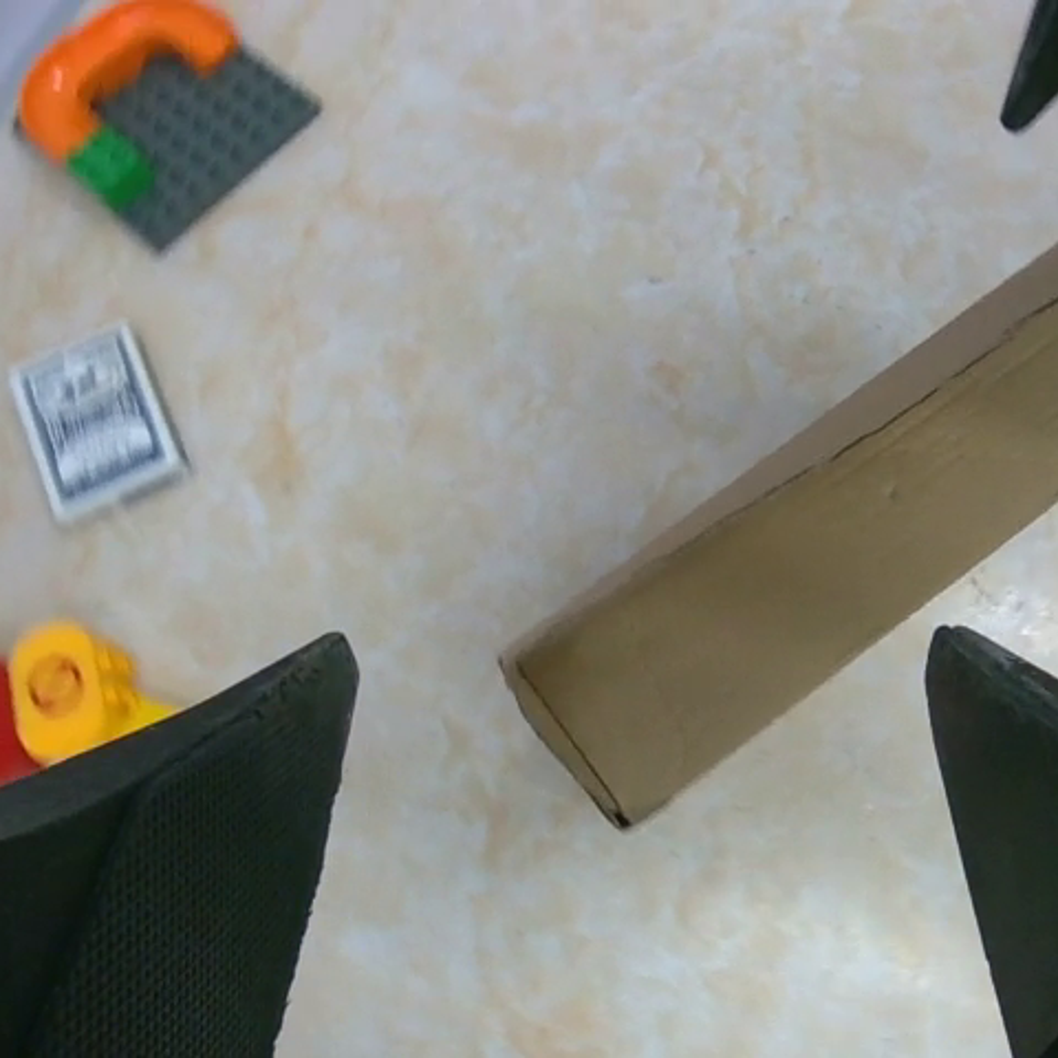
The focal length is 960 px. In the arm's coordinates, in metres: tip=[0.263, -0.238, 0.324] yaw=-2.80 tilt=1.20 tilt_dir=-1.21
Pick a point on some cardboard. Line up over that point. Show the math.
Cardboard: at (814, 552)
Spot straight below the gripper: (673, 743)
Error right in the image ~ 0.042 m
Error up in the image ~ 0.056 m
Image right, in the arm's axes = (cos(yaw), sin(yaw)) = (cos(-2.80), sin(-2.80)) = (-0.942, -0.335)
Image up, in the arm's axes = (-sin(yaw), cos(yaw)) = (0.335, -0.942)
Move = error right * image right + error up * image up = 0.042 * (-0.942, -0.335) + 0.056 * (0.335, -0.942) = (-0.021, -0.067) m
Goal = tip + move = (0.263, -0.238) + (-0.021, -0.067) = (0.242, -0.305) m
Distance to move = sqrt((-0.021)**2 + (-0.067)**2) = 0.070 m
Already lined up (within 0.02 m)? 0.070 >= 0.02, so no
